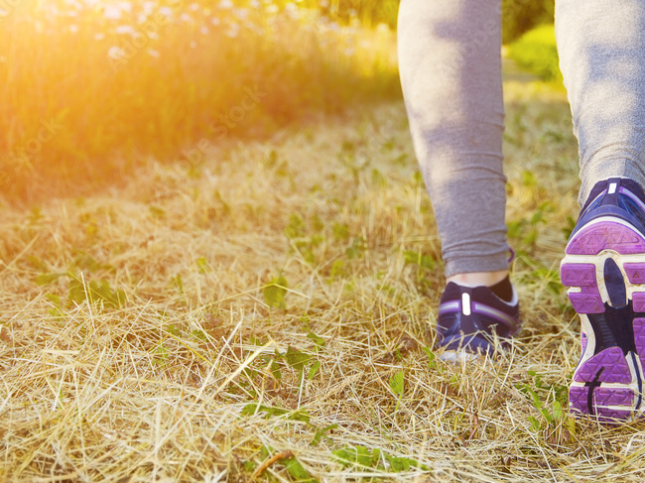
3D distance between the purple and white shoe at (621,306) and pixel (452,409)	23.1 cm
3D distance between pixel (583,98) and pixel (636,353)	27.9 cm
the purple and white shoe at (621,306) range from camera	85.3 cm
